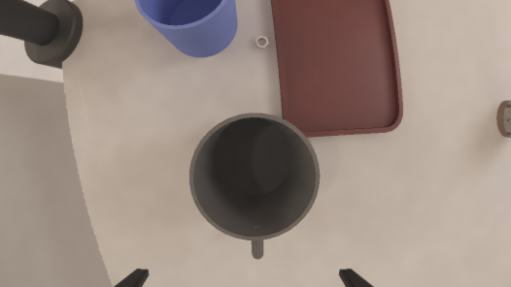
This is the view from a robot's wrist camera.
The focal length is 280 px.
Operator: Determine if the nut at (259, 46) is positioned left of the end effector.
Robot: no
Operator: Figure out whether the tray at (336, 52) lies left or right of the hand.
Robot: right
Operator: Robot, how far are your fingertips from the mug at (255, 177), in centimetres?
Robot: approximately 16.2 cm
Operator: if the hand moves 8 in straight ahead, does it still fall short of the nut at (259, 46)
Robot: no
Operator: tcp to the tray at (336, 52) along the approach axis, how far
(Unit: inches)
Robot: approximately 6.2 in
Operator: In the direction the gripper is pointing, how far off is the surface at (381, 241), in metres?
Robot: approximately 0.162 m
